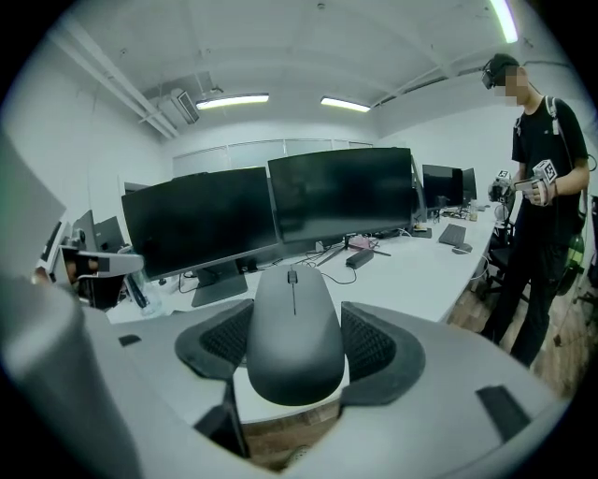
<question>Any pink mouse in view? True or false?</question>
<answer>false</answer>
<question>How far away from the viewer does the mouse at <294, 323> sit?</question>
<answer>75 mm</answer>
